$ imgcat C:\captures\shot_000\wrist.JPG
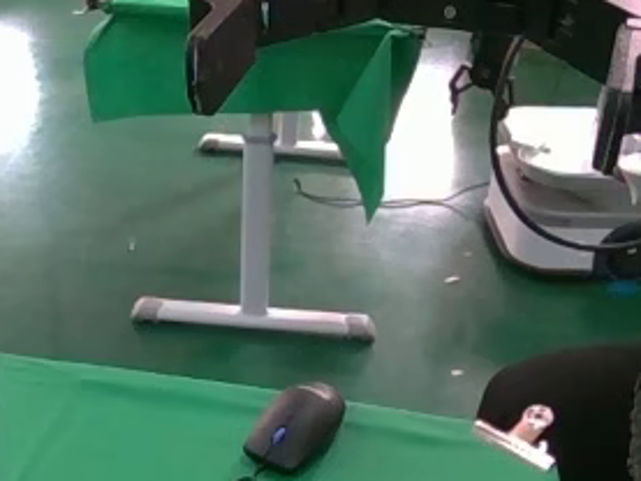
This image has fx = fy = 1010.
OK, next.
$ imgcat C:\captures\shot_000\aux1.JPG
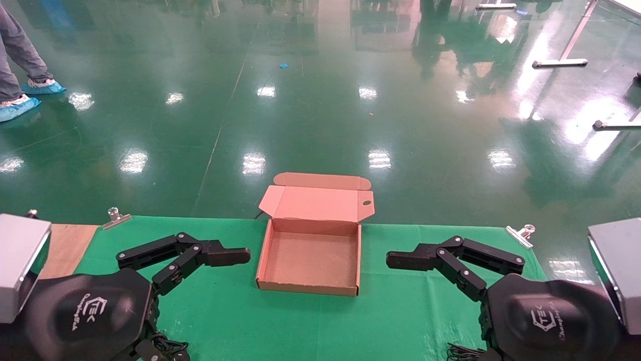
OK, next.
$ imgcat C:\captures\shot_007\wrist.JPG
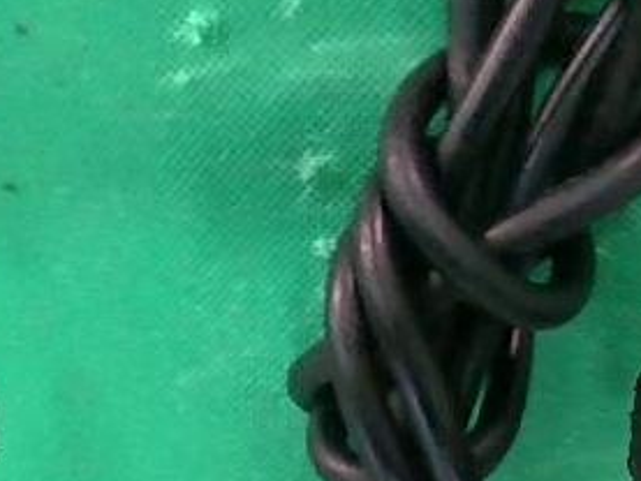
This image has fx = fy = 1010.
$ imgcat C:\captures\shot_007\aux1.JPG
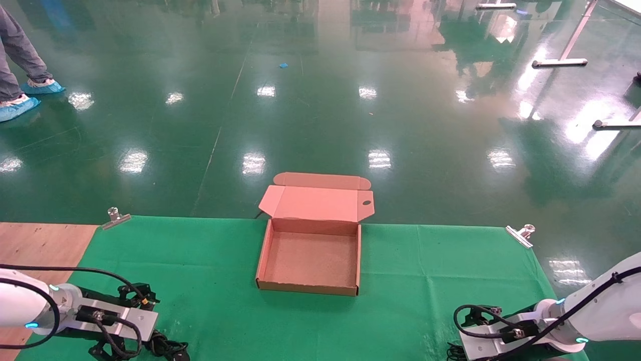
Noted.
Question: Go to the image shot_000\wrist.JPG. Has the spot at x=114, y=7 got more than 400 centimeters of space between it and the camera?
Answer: no

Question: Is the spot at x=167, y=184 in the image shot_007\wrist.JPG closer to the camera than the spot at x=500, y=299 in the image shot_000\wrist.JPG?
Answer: yes

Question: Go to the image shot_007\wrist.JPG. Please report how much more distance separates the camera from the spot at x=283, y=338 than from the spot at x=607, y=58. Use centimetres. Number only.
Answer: 5

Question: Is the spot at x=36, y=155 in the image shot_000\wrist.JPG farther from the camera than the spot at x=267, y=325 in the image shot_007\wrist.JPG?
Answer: yes

